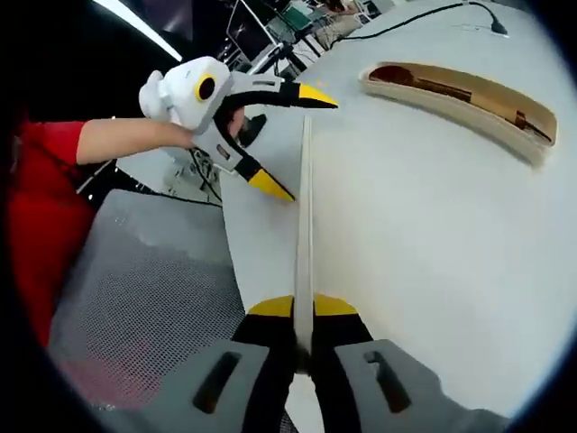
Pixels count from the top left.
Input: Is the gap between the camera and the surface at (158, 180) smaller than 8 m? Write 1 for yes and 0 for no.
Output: 1
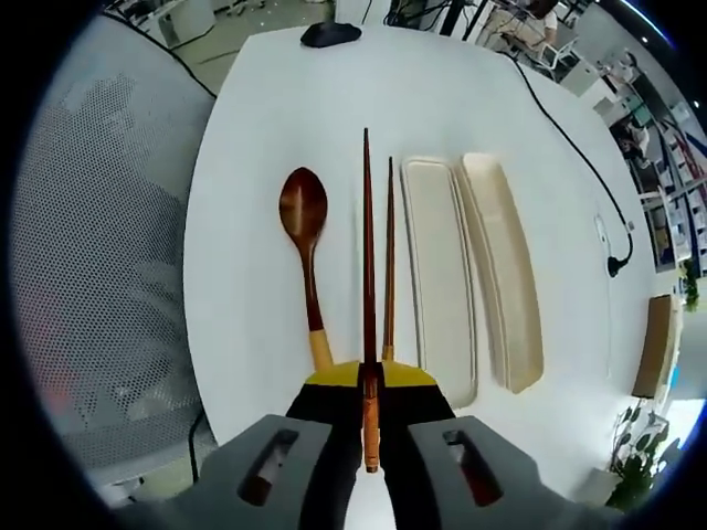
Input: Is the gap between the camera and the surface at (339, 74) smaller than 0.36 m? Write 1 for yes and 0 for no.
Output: 1
